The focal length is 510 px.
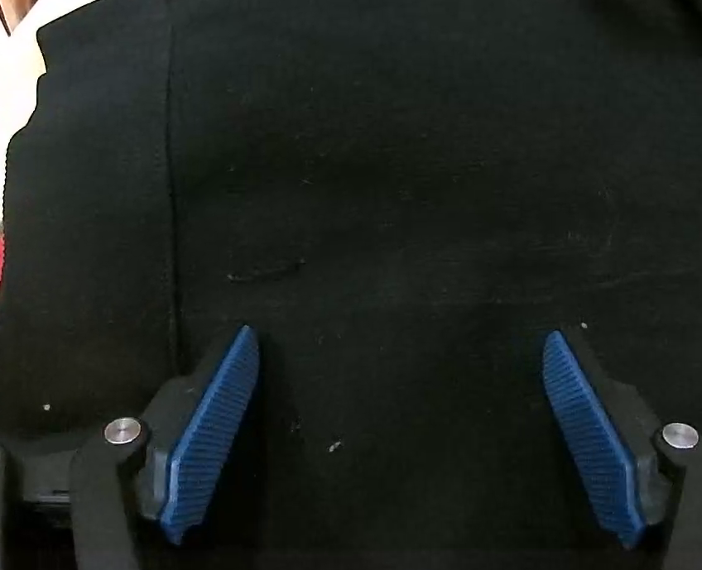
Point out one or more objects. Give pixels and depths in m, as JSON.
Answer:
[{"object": "black pants", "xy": [406, 131], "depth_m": 0.136}]

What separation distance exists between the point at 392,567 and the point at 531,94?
0.14 m

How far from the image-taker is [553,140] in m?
0.14

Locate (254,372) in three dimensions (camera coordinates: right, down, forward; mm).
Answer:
(-22, 20, 115)

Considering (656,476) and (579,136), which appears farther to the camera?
(579,136)

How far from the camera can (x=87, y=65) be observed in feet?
0.50

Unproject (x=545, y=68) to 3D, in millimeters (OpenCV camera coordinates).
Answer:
(62, -68, 143)

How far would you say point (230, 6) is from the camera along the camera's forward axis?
5.88 inches

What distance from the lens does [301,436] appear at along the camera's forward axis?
0.12 metres

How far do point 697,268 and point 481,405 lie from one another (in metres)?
0.08

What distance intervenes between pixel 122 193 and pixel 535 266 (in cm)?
11.7

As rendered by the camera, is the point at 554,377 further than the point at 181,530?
Yes

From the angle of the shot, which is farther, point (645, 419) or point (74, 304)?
point (74, 304)

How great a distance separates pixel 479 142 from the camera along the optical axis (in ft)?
0.45

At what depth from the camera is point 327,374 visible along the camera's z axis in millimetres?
122

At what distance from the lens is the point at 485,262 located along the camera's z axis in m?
0.13

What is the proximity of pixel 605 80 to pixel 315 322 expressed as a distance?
12.0cm

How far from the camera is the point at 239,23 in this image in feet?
0.48
